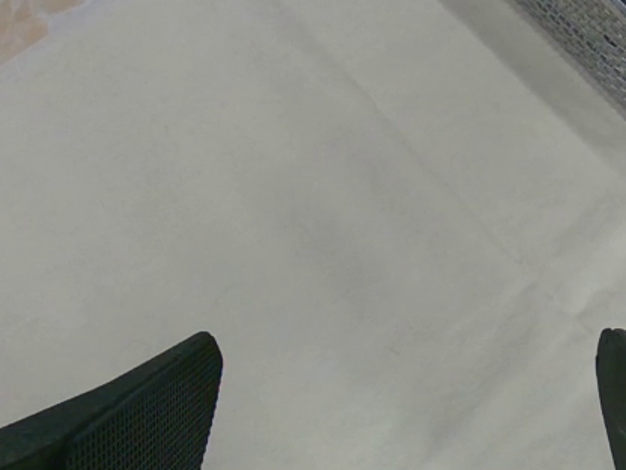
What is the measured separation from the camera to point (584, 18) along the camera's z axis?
12.69 inches

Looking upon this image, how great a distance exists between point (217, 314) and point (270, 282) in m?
0.03

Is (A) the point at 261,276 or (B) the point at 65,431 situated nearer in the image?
(B) the point at 65,431

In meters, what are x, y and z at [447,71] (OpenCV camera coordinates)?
(0.076, -0.092, 0.362)

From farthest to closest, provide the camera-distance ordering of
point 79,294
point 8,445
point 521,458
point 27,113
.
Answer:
1. point 27,113
2. point 79,294
3. point 521,458
4. point 8,445

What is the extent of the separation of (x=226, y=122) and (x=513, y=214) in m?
0.16

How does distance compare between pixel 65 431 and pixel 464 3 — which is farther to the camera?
pixel 464 3

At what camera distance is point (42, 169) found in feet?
1.16

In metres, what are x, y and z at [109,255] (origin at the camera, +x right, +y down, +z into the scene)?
(-0.100, 0.011, 0.343)

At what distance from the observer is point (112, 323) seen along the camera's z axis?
1.098 ft

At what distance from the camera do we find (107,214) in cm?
34.8

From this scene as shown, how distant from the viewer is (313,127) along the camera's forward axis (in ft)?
1.17

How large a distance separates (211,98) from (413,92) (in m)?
0.11

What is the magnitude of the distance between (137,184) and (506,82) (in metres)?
0.21

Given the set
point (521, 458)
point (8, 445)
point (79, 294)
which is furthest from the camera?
point (79, 294)

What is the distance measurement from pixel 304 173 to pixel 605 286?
172mm

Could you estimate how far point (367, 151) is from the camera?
352 mm

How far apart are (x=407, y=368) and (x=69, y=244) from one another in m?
0.18

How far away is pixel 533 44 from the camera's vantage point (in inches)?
14.39

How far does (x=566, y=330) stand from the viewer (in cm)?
32.6

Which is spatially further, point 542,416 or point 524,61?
point 524,61

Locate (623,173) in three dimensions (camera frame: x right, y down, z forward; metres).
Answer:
(0.174, -0.035, 0.346)

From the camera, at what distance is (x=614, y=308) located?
0.33m
